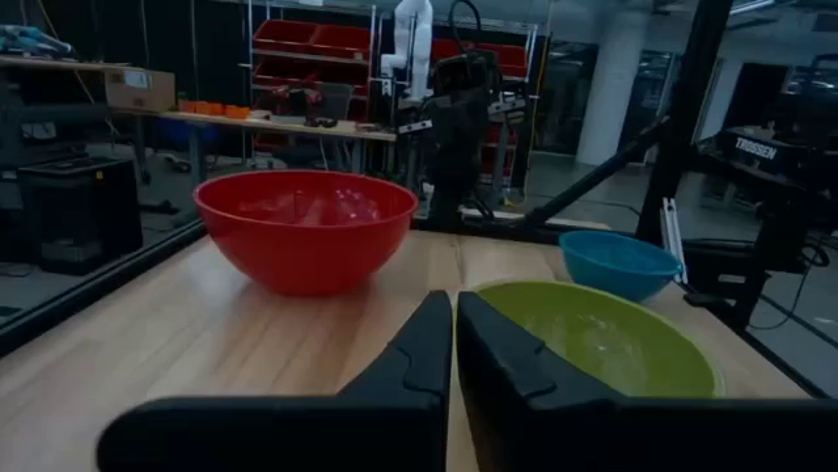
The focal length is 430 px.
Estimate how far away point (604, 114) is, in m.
4.86
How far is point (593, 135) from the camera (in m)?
4.94
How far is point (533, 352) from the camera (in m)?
0.07
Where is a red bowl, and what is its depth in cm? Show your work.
Location: (307, 227)
Edges: (210, 232), (405, 232)
Apparent span = 405 - 210 = 195 px
True span ≈ 20.1 cm
Distance from the camera = focal length × true span / apparent span = 430 × 20.1 / 195 = 44.3 cm
